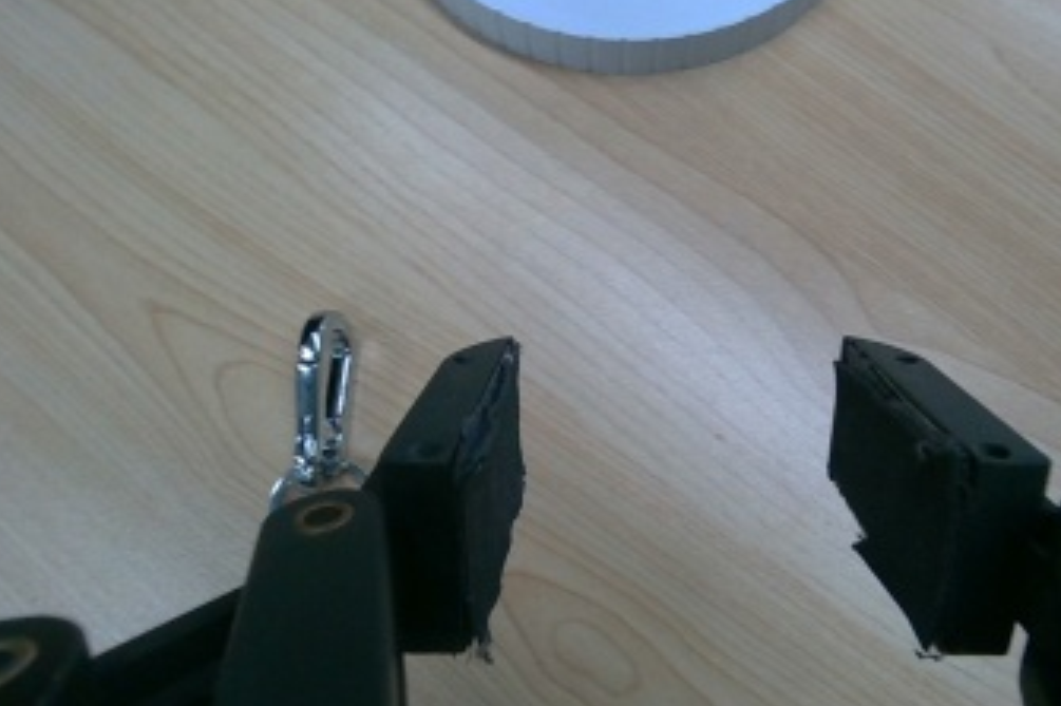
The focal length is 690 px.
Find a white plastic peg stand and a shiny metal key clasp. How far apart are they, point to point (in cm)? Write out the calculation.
White plastic peg stand: at (619, 23), depth ≈ 21.2 cm
Shiny metal key clasp: at (321, 470), depth ≈ 17.8 cm
Gap in the image plane ≈ 15.3 cm
Depth gap = 21.2 - 17.8 = 3.4 cm
Straight-line distance = √(gap in the image plane² + depth gap²) = √(15.3² + 3.4²) = 15.7 cm
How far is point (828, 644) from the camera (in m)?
0.177
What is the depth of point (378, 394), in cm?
19.3
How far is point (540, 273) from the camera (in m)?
0.203
